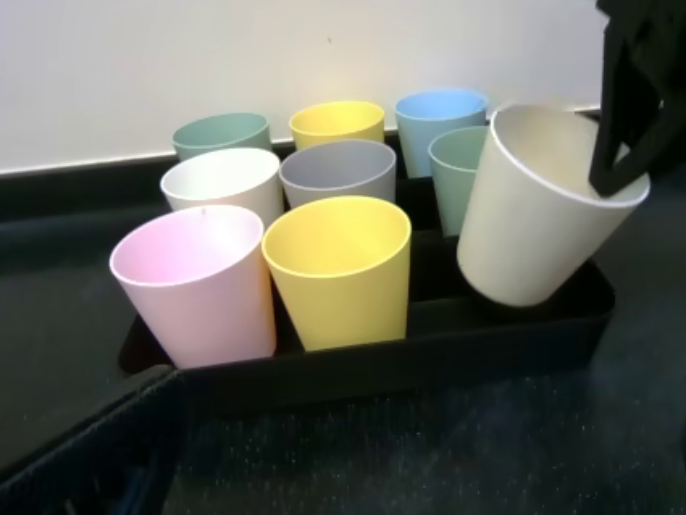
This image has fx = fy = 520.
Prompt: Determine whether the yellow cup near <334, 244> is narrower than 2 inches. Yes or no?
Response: no

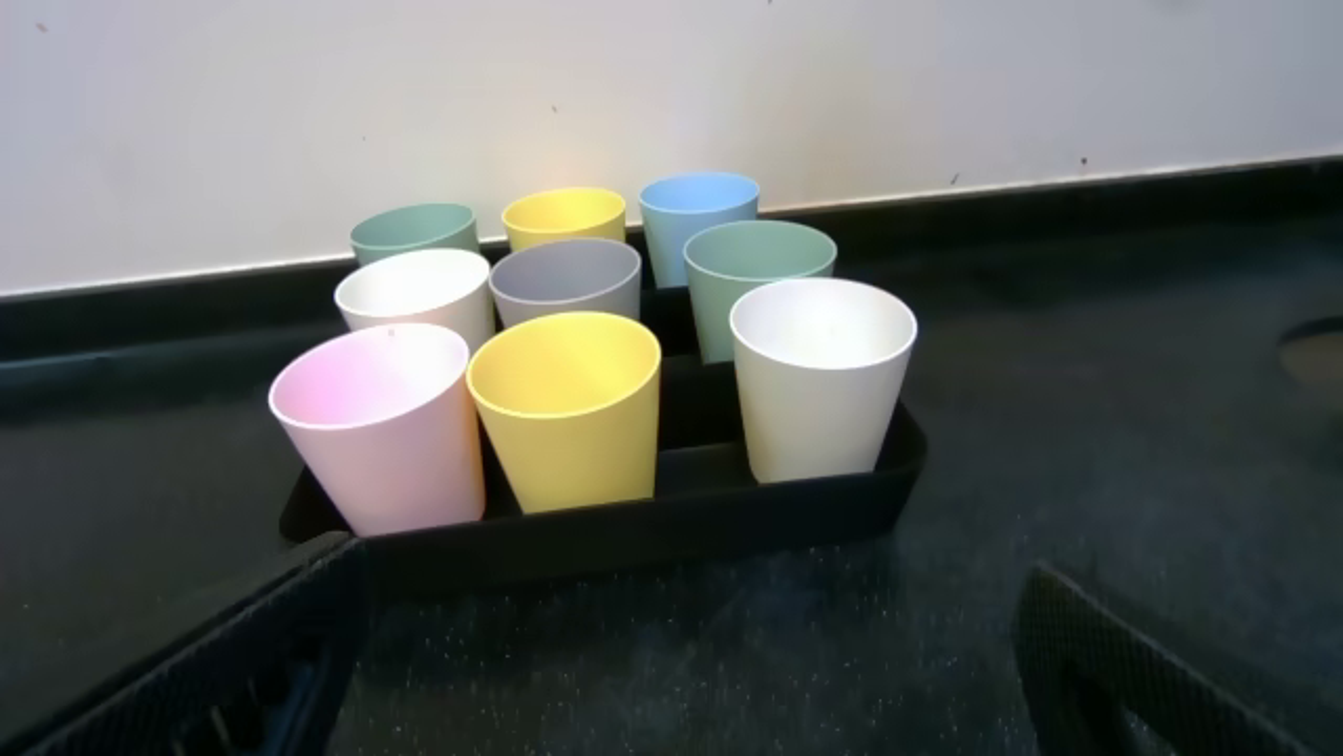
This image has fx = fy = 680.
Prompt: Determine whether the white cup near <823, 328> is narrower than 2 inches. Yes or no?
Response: no

